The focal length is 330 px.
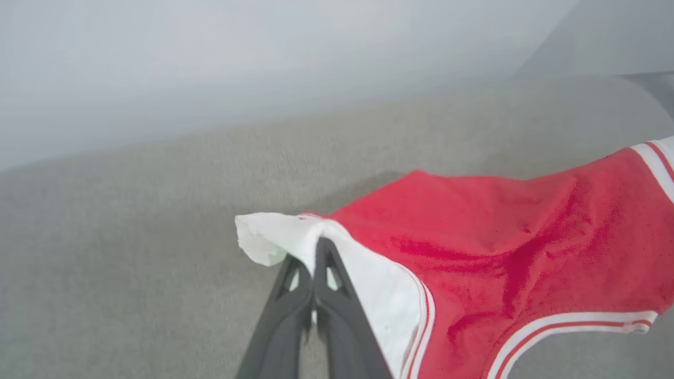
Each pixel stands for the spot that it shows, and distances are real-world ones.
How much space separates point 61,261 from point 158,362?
141 millimetres

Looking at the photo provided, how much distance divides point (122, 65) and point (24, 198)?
0.20 meters

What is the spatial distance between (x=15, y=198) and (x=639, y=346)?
711mm

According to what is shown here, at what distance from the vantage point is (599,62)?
0.89 metres

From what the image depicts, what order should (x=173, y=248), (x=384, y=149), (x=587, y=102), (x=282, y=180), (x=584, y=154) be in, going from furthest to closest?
(x=587, y=102) → (x=584, y=154) → (x=384, y=149) → (x=282, y=180) → (x=173, y=248)

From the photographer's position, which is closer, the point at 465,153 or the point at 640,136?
the point at 465,153

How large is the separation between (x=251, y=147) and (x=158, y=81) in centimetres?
19.2

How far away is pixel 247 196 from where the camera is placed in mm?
353

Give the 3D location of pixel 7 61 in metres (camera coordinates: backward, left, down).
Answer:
(-0.353, 0.381, -0.150)

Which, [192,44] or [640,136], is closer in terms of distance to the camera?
[192,44]

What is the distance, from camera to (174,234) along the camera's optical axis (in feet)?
1.04

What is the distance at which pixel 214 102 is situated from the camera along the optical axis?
20.95 inches

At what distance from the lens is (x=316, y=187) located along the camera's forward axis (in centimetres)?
37.1

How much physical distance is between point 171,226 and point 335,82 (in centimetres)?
38.7

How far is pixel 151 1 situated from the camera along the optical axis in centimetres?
36.4

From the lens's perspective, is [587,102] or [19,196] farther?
[587,102]

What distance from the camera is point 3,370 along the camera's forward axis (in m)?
0.24

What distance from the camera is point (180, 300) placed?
28.9 centimetres

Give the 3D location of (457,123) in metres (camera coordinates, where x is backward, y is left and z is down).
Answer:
(-0.465, -0.164, -0.090)

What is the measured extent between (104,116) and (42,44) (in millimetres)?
132

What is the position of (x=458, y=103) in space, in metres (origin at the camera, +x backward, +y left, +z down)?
(-0.490, -0.173, -0.123)

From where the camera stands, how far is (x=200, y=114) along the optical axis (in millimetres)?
542

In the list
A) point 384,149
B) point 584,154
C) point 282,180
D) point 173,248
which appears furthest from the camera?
point 584,154
